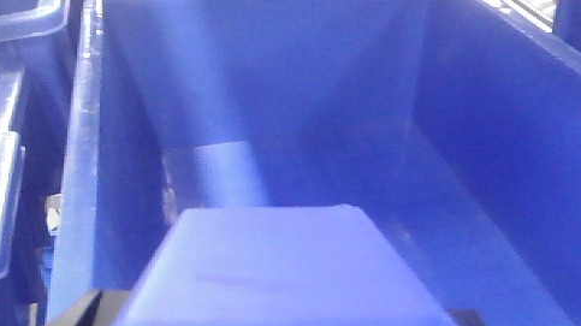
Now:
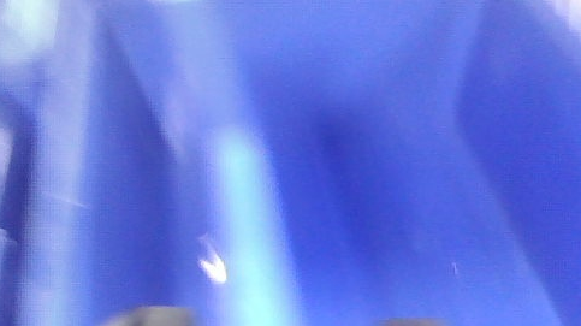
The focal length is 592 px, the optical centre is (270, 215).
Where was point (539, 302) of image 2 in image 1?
[497, 243]
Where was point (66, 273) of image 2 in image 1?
[79, 152]
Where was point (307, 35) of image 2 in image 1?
[277, 33]
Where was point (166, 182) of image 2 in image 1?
[153, 169]
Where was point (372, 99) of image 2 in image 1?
[337, 95]
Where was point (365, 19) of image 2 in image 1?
[327, 19]
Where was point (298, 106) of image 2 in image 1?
[272, 101]
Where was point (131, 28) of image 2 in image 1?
[123, 24]
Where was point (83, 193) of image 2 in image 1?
[90, 106]
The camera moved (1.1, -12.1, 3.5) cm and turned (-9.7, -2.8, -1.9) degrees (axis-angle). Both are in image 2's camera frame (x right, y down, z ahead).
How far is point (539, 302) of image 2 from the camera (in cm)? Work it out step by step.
Same point in image 1: (497, 243)
Lens distortion: small
With the camera's turn undone = (497, 243) rotated by (9.7, 2.8, 1.9) degrees = (533, 150)
Shift in y = 150 - 302 = -152 px
Pixels from centre = 150 - 215 = -65 px
Depth = (focal length × move down - pixels from centre × move ahead) / shift = (592 × (-12.1) - (-65) × 3.5) / (-152) = (-7163.2 - (-227.5)) / (-152) = -6935.7 / (-152) = 45.6 cm
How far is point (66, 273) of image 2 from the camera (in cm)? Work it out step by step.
Same point in image 1: (79, 152)
Lens distortion: small
With the camera's turn undone = (79, 152) rotated by (9.7, 2.8, 1.9) degrees = (109, 43)
Shift in y = 43 - 273 = -230 px
Pixels from centre = 43 - 215 = -172 px
Depth = (focal length × move down - pixels from centre × move ahead) / shift = (592 × (-12.1) - (-172) × 3.5) / (-230) = (-7163.2 - (-602)) / (-230) = -6561.2 / (-230) = 28.5 cm
